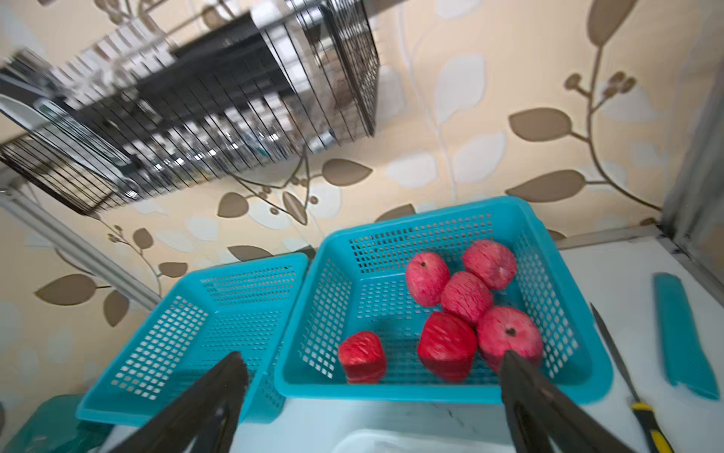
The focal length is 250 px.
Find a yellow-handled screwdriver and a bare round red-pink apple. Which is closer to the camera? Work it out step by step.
Yellow-handled screwdriver: pixel (642, 408), depth ≈ 25.3 cm
Bare round red-pink apple: pixel (426, 272), depth ≈ 38.8 cm
Depths: 25.3 < 38.8
Closer to the camera: yellow-handled screwdriver
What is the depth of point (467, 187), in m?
0.407
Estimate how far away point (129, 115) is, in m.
0.227
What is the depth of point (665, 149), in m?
0.337
